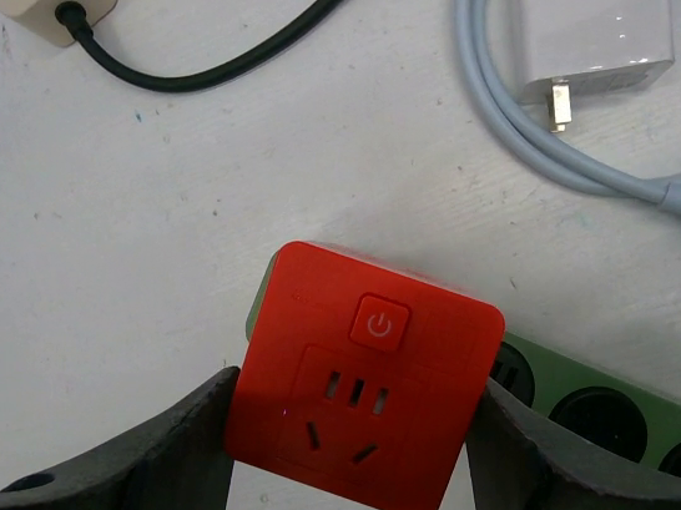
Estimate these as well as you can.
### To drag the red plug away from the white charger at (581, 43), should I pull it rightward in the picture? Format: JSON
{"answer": "no"}

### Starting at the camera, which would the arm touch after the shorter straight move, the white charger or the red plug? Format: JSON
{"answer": "the red plug"}

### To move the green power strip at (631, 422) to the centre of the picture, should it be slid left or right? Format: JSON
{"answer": "left"}

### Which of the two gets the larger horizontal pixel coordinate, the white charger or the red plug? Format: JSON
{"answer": "the white charger"}

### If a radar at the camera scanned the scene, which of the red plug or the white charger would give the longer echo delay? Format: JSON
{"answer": "the white charger"}

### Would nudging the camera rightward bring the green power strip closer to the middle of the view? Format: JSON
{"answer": "yes"}

